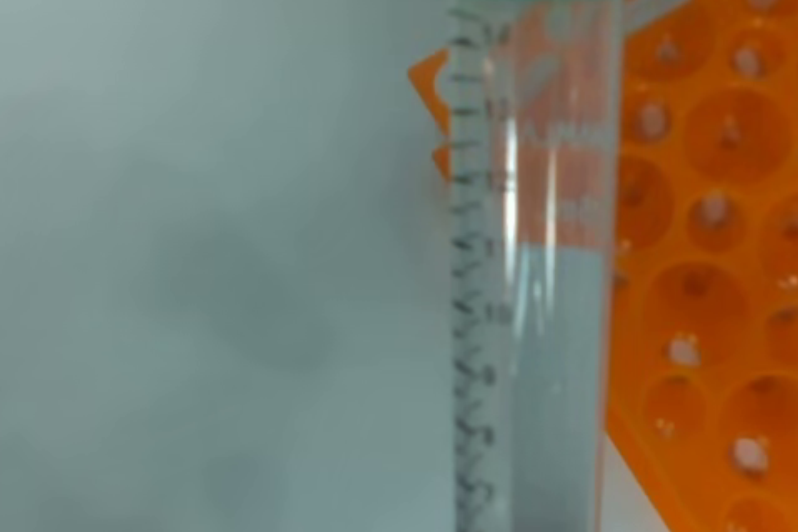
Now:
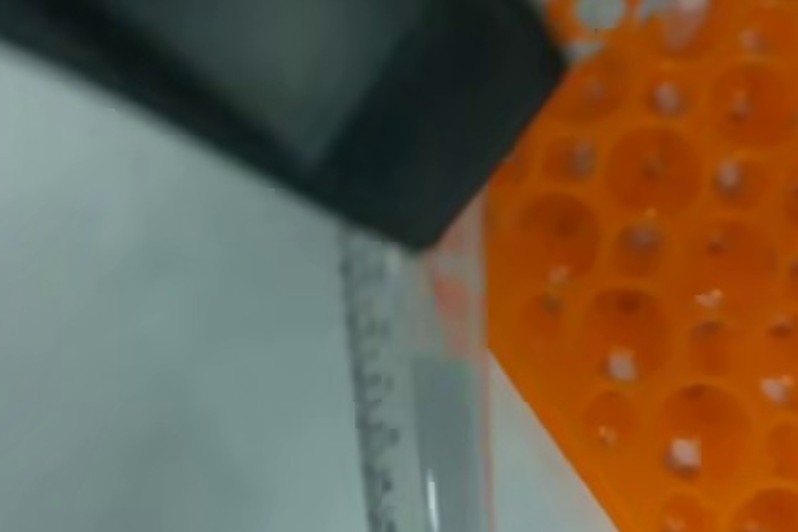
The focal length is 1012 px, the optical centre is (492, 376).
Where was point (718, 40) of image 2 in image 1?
out of view
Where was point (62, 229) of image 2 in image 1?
[83, 173]
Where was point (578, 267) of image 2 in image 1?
[645, 240]
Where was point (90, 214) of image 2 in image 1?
[114, 159]
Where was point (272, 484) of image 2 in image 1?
[293, 461]
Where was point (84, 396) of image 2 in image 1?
[95, 354]
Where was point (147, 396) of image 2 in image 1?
[164, 358]
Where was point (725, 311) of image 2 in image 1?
out of view
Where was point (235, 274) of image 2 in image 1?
[267, 231]
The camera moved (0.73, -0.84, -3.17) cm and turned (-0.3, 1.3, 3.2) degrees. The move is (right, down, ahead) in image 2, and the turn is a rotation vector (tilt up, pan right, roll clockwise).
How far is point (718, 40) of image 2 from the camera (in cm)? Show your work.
Match in image 1: out of view, so can't triangulate
Depth by eye ≈ 33.3 cm
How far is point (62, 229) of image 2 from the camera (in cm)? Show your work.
Match in image 1: (83, 173)
Lens distortion: small
With the camera's turn undone = (83, 173) rotated by (0.3, -1.3, -3.2) degrees = (45, 190)
Parallax in y = 190 − 229 = -39 px
Pixels from centre = 190 − 376 = -186 px
Depth = (focal length × move down − pixels from centre × move ahead) / parallax = (1012 × (-0.84) − (-186) × (-3.17)) / (-39) = (-850.08 − 589.62) / (-39) = -1439.7 / (-39) = 36.9 cm
